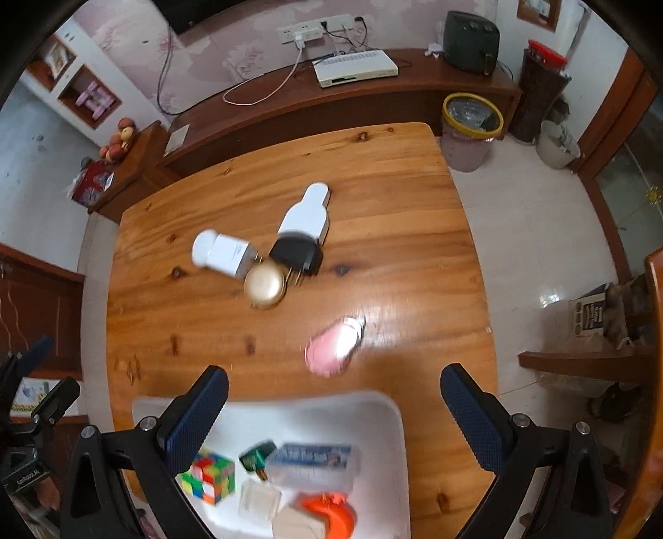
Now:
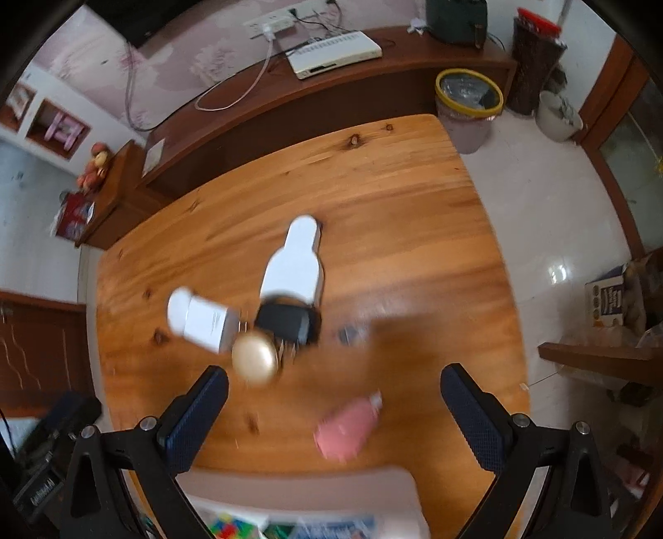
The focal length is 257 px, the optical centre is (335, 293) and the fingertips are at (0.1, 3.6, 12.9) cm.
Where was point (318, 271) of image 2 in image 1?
[325, 219]
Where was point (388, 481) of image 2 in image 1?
[369, 407]
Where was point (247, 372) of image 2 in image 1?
[256, 294]
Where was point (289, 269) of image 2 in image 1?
[304, 215]
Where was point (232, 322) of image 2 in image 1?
[249, 255]
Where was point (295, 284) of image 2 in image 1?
[306, 226]
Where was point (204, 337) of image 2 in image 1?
[224, 265]
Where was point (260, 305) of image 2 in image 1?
[276, 241]
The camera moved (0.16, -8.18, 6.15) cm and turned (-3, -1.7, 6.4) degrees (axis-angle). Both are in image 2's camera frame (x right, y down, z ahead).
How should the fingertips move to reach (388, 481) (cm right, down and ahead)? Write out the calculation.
Match in image 1: (369, 407)
Lens distortion: too large to triangulate
Depth: about 17.9 cm
Right of the camera: about 4.7 cm
Down from the camera: about 16.8 cm
From the fingertips = (right, down, depth) - fingertips = (4.7, 16.8, 17.9) - (0.1, 3.6, 12.9) = (4.6, 13.2, 5.0) cm
If I closed now, would that point be between the fingertips? no
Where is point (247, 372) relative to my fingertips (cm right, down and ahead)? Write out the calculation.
Match in image 1: (256, 294)
Lens distortion: too large to triangulate
Depth: about 23.1 cm
Right of the camera: about -8.6 cm
Down from the camera: about 7.8 cm
From the fingertips = (right, down, depth) - fingertips = (-8.6, 7.8, 23.1) - (0.1, 3.6, 12.9) = (-8.7, 4.2, 10.2) cm
If I closed now, would that point be between the fingertips? no
